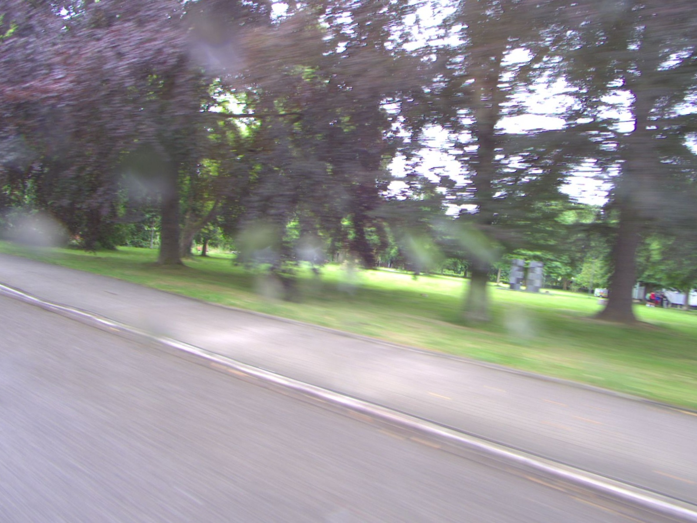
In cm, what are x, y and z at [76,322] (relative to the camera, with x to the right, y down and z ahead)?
(-471, 102, 765)

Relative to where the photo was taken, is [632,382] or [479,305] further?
[479,305]

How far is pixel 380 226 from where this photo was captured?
851 inches

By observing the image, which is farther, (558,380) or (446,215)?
(446,215)

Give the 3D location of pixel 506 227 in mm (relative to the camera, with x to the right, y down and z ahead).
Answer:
(3810, -793, 10201)

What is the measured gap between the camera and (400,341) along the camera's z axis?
7990mm

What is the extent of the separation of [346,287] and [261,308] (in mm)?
9877

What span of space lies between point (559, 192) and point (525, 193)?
745mm

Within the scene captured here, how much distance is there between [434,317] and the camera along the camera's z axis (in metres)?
11.6

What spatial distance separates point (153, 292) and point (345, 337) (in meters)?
6.05

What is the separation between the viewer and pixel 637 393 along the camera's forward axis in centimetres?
584

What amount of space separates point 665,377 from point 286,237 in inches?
319

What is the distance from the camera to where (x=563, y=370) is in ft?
21.8

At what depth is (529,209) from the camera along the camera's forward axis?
10.0 metres

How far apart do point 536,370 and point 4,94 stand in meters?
10.9

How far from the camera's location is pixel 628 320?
49.6 feet

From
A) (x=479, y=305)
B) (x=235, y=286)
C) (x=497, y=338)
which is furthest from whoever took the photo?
(x=235, y=286)

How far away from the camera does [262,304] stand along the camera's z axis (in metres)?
10.7

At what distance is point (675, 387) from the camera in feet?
20.3

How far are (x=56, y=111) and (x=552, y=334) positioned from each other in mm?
12879

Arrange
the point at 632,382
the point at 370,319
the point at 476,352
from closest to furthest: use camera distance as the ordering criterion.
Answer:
the point at 632,382 → the point at 476,352 → the point at 370,319

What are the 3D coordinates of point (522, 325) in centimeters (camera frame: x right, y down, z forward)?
(521, 184, 1256)

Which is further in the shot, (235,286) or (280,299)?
(235,286)
